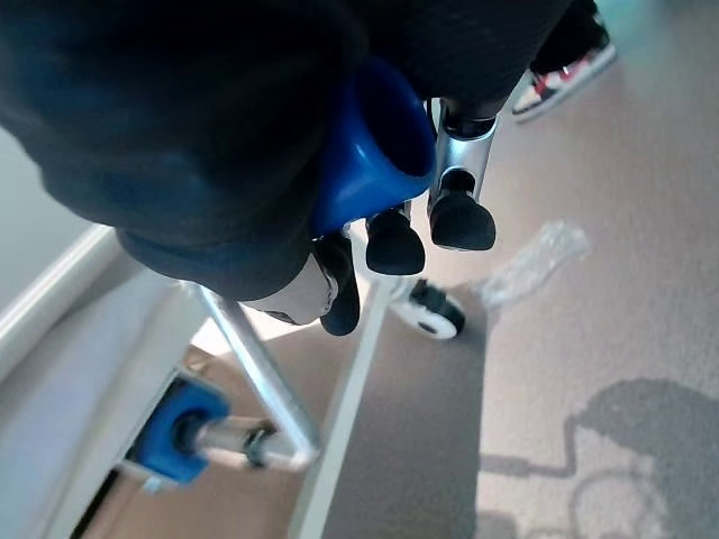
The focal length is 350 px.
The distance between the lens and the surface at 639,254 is 46.3 cm.
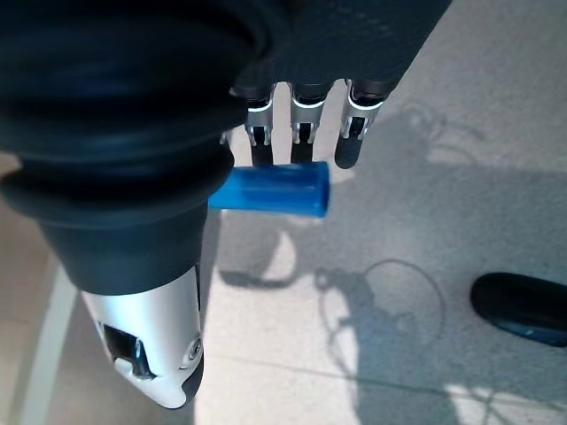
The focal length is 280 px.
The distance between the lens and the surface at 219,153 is 7.8 cm.
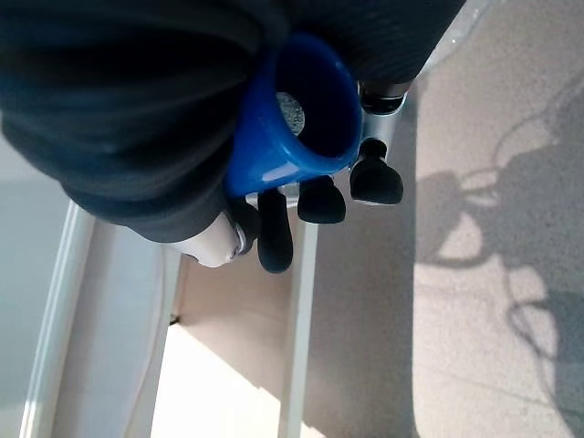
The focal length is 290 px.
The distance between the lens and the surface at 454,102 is 56.3 cm.
